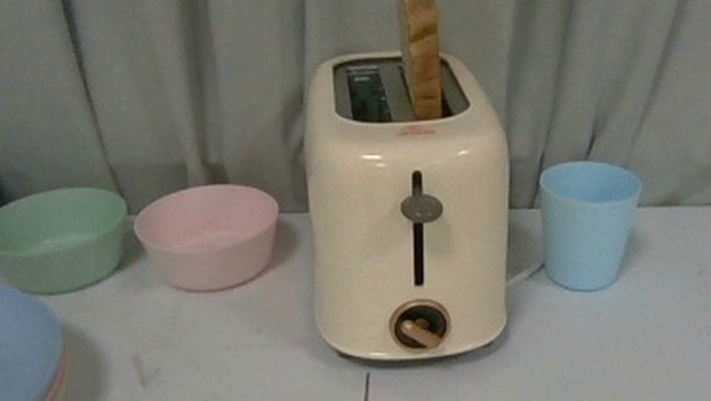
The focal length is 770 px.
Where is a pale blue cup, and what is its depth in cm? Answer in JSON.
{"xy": [610, 208], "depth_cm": 55.2}
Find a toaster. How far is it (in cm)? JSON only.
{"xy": [409, 194], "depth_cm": 45.1}
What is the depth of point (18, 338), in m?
0.53
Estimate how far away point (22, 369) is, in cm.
50.8
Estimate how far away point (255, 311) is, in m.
0.59
